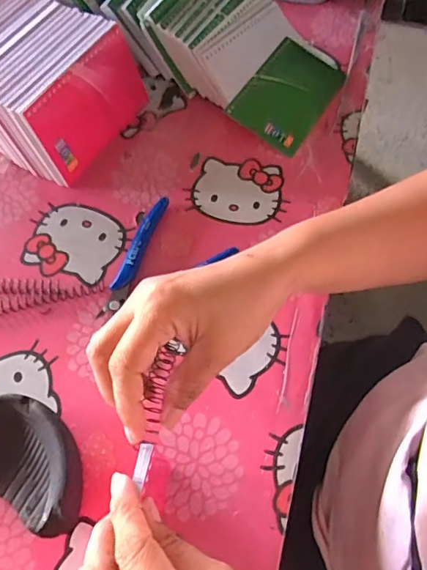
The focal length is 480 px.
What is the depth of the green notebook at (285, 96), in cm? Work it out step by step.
Endpoints: (314, 53), (256, 134)
Real size ≈ 10.0 cm
Apparent size = √((314 - 256)² + (134 - 53)²) = 100 px
Distance = focal length × real size / apparent size = 480 × 10.0 / 100 = 48.0 cm
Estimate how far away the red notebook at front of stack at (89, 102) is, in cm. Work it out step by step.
Endpoints: (133, 55), (39, 150)
Real size ≈ 12.0 cm
Apparent size = √((133 - 39)² + (150 - 55)²) = 134 px
Distance = focal length × real size / apparent size = 480 × 12.0 / 134 = 43.0 cm
